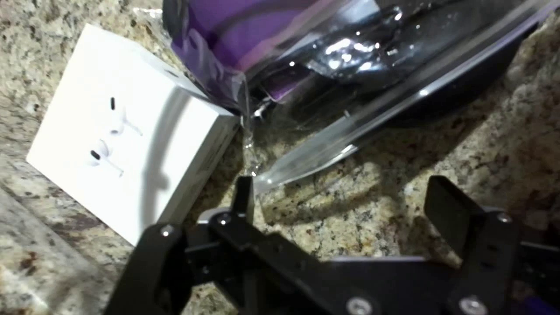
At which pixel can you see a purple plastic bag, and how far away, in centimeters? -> column 258, row 31, 16 cm
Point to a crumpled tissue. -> I can't spot any crumpled tissue.
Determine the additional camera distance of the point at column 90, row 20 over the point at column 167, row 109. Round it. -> 6 cm
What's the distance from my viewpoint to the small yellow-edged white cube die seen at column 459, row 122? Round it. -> I can't spot any small yellow-edged white cube die.
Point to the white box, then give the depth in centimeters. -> column 117, row 131, 19 cm
